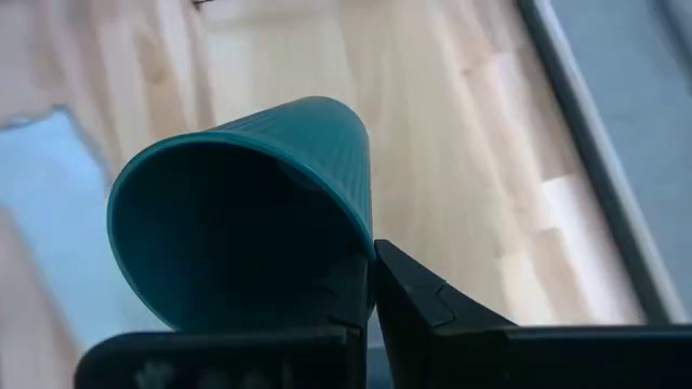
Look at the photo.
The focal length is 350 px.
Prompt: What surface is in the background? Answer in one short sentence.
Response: It is a light wood-grain surface.

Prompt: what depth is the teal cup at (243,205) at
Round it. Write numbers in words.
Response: seventeen centimetres

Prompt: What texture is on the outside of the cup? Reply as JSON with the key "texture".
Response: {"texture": "ridged"}

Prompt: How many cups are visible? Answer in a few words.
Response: Just one cup.

